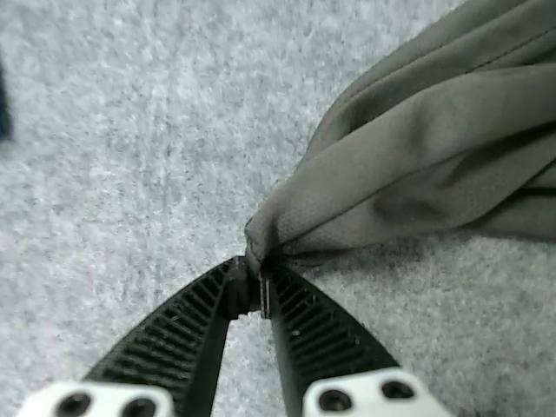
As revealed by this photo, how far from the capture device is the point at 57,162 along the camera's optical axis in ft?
0.501

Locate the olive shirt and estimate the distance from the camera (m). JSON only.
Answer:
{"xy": [416, 156], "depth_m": 0.117}

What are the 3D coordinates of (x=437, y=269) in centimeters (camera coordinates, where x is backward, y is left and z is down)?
(-13.5, -5.7, 2.2)

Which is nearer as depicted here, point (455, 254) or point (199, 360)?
point (199, 360)

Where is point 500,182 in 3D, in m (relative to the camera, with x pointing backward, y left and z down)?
(-0.120, -0.070, -0.007)

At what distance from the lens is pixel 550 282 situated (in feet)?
0.424

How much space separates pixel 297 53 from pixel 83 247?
0.109 m

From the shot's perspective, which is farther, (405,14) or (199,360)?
(405,14)

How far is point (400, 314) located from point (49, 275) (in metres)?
0.136

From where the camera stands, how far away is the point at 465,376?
0.449ft

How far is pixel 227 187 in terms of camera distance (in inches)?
5.63

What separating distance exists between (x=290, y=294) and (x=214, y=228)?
0.151 feet

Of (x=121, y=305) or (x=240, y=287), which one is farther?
(x=121, y=305)

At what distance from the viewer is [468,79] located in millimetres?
115

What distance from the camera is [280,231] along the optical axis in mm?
125

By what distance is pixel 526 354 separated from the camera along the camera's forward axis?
0.133 meters

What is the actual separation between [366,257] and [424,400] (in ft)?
0.227

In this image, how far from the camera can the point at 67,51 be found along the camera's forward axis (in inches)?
5.75
